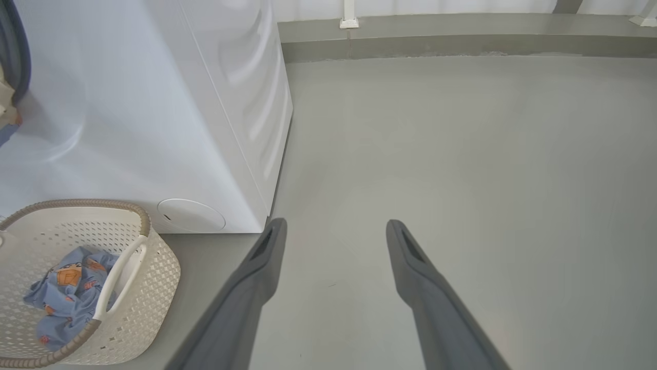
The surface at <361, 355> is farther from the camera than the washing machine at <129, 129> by 2.0 inches.
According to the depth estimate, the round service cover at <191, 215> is 14.6 inches from the camera.
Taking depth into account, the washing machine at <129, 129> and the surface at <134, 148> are 1.1 inches apart.
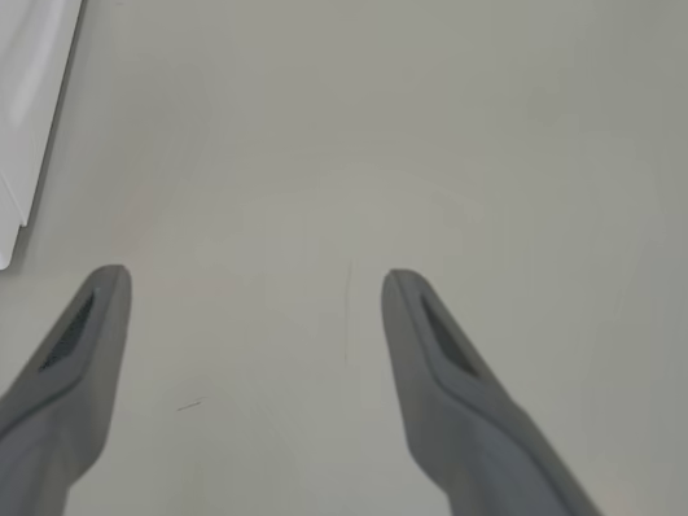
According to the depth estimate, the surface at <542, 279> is 16.5 inches from the camera.
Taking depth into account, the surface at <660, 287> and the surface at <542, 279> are 2.8 inches apart.
